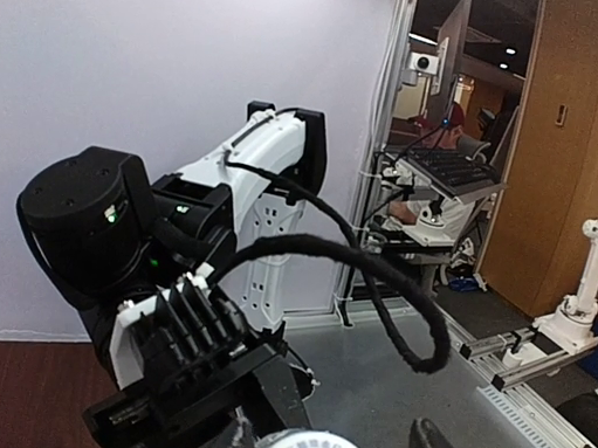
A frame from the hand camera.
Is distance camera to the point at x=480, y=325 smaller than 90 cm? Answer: no
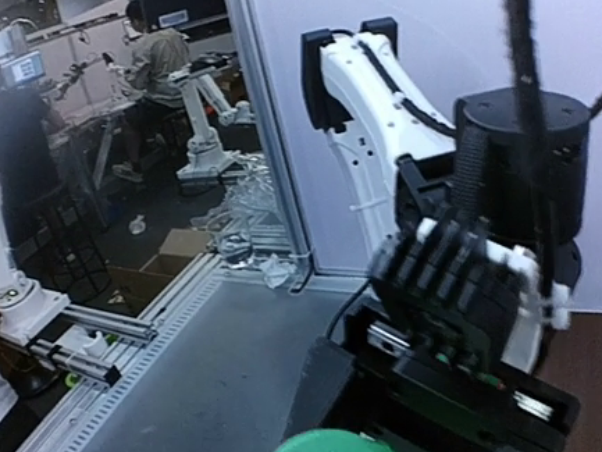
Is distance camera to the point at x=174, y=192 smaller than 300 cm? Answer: no
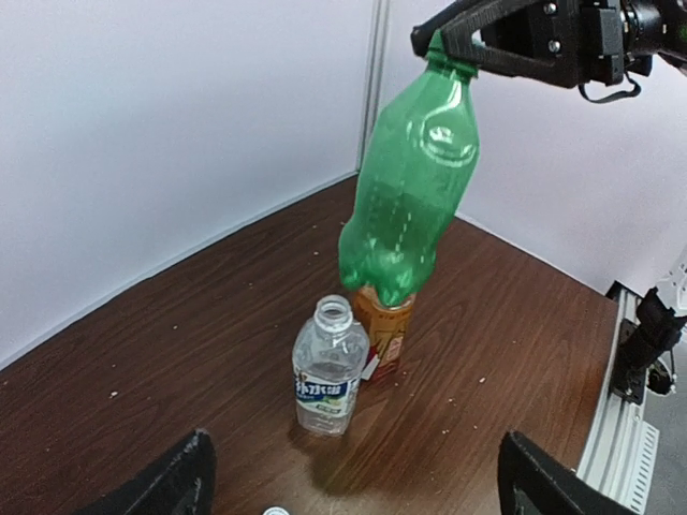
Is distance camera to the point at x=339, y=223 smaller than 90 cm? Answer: yes
